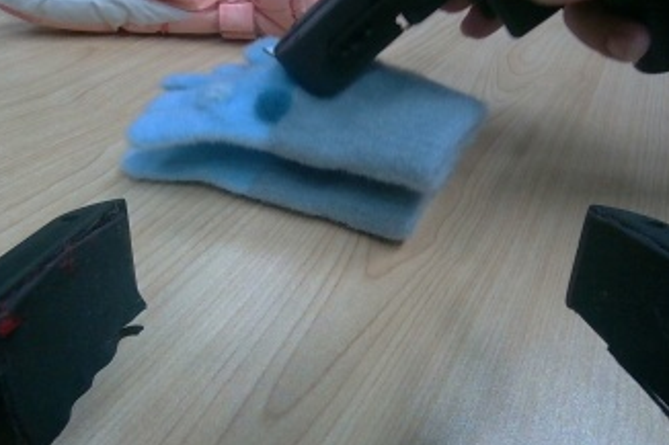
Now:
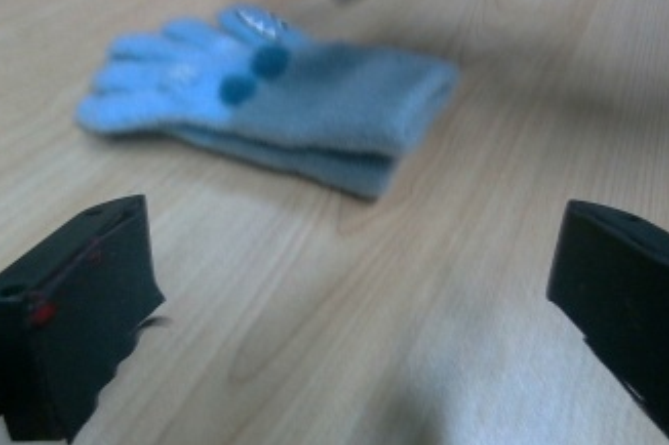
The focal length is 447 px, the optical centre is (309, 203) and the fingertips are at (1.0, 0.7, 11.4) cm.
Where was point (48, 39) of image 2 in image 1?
[100, 101]
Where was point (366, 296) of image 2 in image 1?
[396, 335]
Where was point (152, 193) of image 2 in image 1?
[191, 237]
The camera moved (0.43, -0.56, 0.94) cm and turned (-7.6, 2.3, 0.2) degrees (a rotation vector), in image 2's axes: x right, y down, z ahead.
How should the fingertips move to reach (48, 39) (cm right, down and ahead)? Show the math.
Same point in image 1: (100, 101)
Lens distortion: small
Corrected for the turn = (100, 101) rotated by (7.6, -2.3, -0.2) degrees = (68, 34)
Parallax in x = 68 − 48 = 20 px
Pixels from centre = 68 − 309 = -241 px
Depth = (focal length × move right − pixels from centre × move ahead) / parallax = (447 × 0.43 − (-241) × 0.94) / 20 = (192.21 − (-226.54)) / 20 = 418.75 / 20 = 20.9 cm
Right of the camera ≈ -12.4 cm
Down from the camera ≈ -7.7 cm
From the fingertips = (right, down, depth) − fingertips = (-12.4, -7.7, 20.9) − (1.0, 0.7, 11.4) = (-13.4, -8.4, 9.5) cm
Between the fingers? no
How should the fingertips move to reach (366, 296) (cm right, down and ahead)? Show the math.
Same point in image 1: (396, 335)
Lens distortion: small
Corrected for the turn = (396, 335) rotated by (7.6, -2.3, -0.2) degrees = (376, 272)
Parallax in y = 272 − 296 = -24 px
Pixels from centre = 272 − 203 = 69 px
Depth = (focal length × move down − pixels from centre × move ahead) / parallax = (447 × (-0.56) − 69 × 0.94) / (-24) = (-250.32 − 64.86) / (-24) = -315.18 / (-24) = 13.1 cm
Right of the camera = (x − centre x) × depth / focal length = (366 − 309) × 13.1 / 447 = 1.7 cm
Down from the camera = (y − centre y) × depth / focal length = (296 − 203) × 13.1 / 447 = 2.7 cm
From the fingertips = (right, down, depth) − fingertips = (1.7, 2.7, 13.1) − (1.0, 0.7, 11.4) = (0.7, 2.0, 1.7) cm
Between the fingers? no
